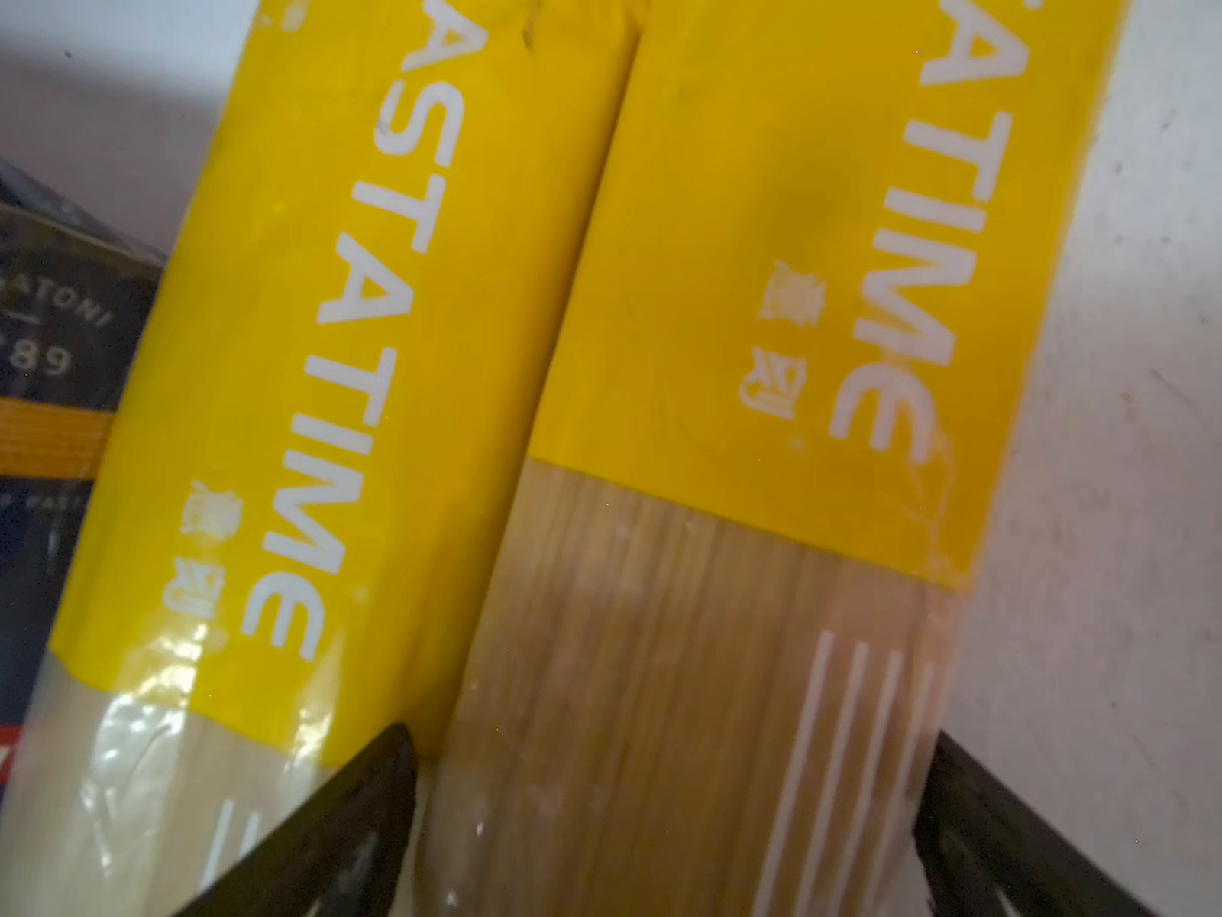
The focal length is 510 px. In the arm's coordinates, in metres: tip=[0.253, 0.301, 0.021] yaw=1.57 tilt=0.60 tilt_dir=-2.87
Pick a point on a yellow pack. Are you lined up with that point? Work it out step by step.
Yellow pack: at (793, 393)
Going straight down, the gripper lands at: (643, 750)
Offset right in the image ≈ 0.027 m
Offset up in the image ≈ 0.058 m
Image right, in the arm's axes = (cos(yaw), sin(yaw)) = (cos(1.57), sin(1.57)) = (0.001, 1.000)
Image up, in the arm's axes = (-sin(yaw), cos(yaw)) = (-1.000, 0.001)
Move = offset right * image right + offset up * image up = 0.027 * (0.001, 1.000) + 0.058 * (-1.000, 0.001) = (-0.058, 0.027) m
Goal = tip + move = (0.253, 0.301) + (-0.058, 0.027) = (0.195, 0.328) m
Distance to move = sqrt((-0.058)^2 + 0.027^2) = 0.064 m
Lined up (within 0.02 m)? 0.064 >= 0.02, so no
